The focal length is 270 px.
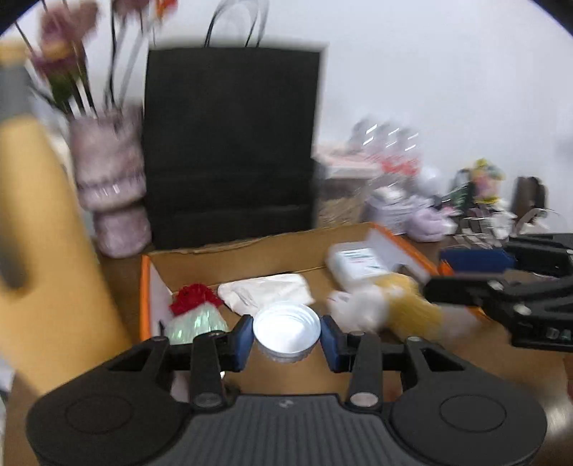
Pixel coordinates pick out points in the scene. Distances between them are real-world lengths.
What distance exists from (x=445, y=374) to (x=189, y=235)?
0.403 m

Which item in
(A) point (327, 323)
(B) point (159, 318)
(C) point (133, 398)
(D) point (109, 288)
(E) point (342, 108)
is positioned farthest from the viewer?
(E) point (342, 108)

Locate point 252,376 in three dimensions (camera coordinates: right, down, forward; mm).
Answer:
(-35, 117, 248)

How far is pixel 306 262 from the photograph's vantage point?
0.382 metres

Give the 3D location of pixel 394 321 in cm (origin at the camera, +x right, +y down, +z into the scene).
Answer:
(12.0, 7.0, 27.8)

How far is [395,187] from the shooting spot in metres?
0.535

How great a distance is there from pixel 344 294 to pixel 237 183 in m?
0.224

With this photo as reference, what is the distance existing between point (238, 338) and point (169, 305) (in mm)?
212

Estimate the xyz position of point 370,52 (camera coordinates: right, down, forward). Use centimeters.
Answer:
(17.4, -43.2, 41.4)

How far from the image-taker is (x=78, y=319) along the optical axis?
15.7 centimetres

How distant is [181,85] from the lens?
0.910 feet

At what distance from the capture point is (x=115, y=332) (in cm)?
21.6

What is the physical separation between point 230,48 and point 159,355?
1.196 feet

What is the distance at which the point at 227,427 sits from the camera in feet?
0.166

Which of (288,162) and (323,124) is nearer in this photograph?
(288,162)

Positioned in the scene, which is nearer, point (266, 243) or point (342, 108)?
point (266, 243)

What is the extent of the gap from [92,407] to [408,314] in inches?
11.33

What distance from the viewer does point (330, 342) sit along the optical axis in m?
0.116

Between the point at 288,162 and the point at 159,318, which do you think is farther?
the point at 288,162

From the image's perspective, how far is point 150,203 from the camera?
358 mm

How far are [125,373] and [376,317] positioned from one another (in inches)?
10.19

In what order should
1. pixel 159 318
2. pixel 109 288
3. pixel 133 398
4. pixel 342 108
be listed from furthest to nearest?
pixel 342 108, pixel 109 288, pixel 159 318, pixel 133 398

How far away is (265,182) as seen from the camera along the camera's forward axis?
1.293 ft
